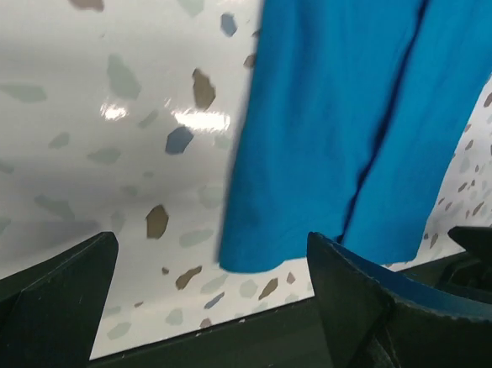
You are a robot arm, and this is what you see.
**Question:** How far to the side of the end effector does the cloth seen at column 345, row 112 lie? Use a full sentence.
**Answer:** In the left-right direction, the cloth seen at column 345, row 112 is displaced from the claw by 8.0 centimetres right.

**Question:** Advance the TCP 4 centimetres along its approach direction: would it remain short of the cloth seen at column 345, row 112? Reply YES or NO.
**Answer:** YES

